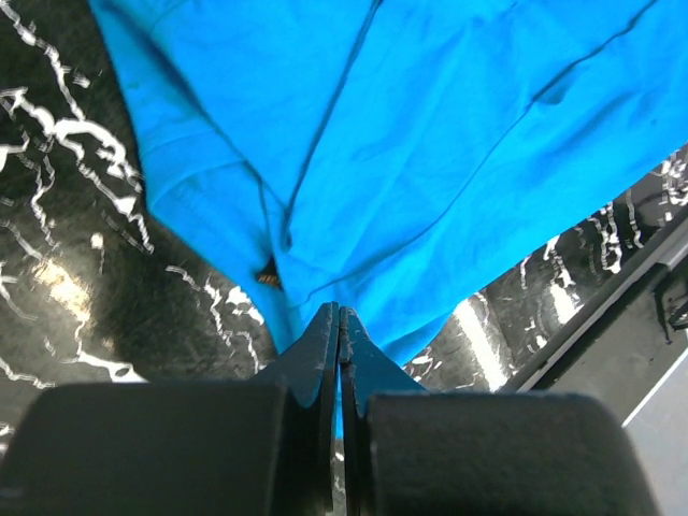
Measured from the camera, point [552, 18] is 0.275 m away.
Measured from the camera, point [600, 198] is 0.335 m away.
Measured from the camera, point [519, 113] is 0.276 m away.
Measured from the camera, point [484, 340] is 0.316 m away.
